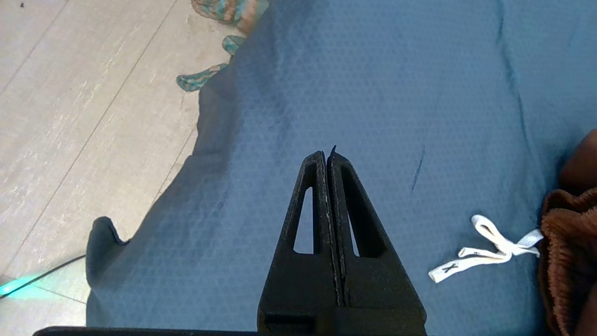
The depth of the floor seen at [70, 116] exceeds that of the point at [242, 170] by 46.3 centimeters.
